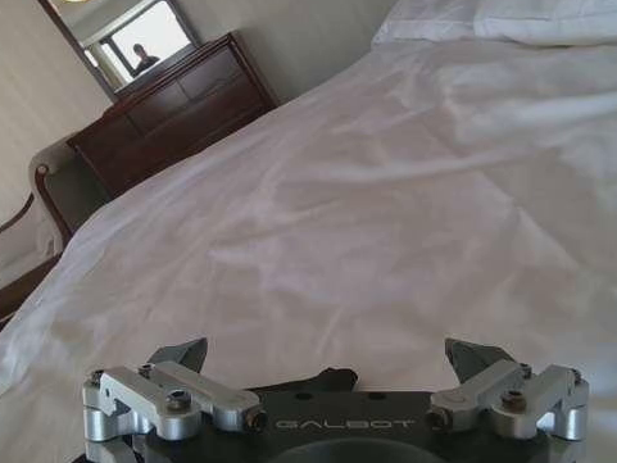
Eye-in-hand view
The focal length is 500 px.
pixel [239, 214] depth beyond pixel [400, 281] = 326 mm
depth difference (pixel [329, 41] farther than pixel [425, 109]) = 2566 mm
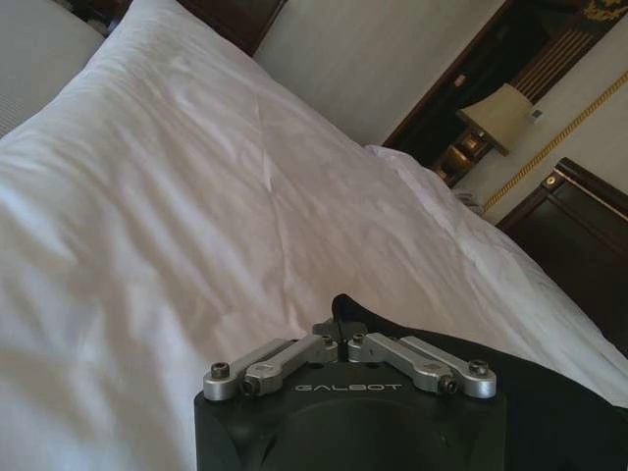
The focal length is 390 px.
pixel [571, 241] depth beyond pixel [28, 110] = 1317 mm
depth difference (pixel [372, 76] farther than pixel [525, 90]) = 776 mm
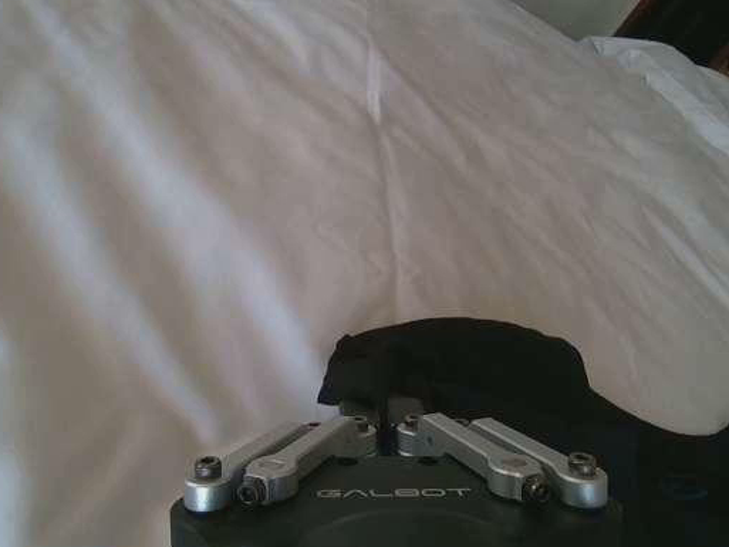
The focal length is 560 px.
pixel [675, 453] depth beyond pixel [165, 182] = 53 mm
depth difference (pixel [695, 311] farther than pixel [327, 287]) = 212 mm
